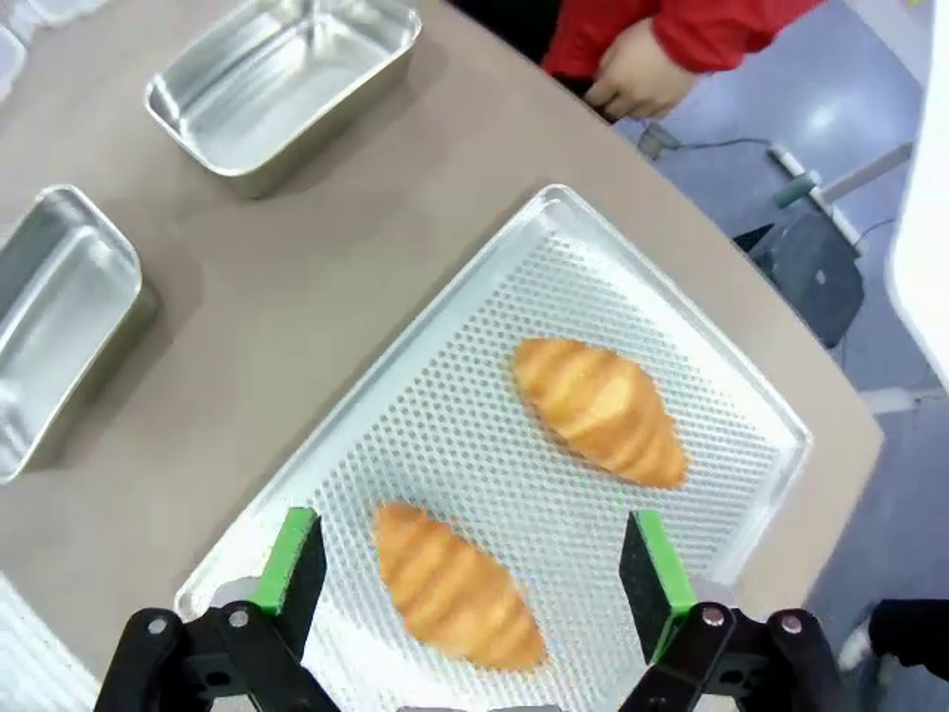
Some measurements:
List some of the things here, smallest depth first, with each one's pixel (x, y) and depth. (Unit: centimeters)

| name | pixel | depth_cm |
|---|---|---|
| golden brown bread | [450, 595] | 29.2 |
| rectangular metal pan | [76, 297] | 31.1 |
| golden brown bread | [599, 402] | 32.0 |
| perforated metal tray | [439, 423] | 34.9 |
| rectangular metal pan | [252, 98] | 35.5 |
| black plastic object | [807, 260] | 99.2 |

